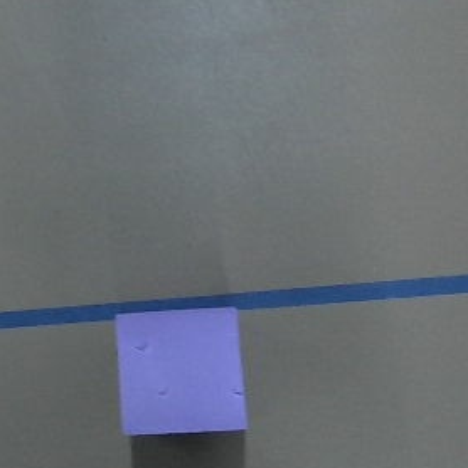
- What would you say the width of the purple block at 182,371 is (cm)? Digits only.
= 6.0
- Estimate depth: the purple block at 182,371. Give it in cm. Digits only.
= 38.5
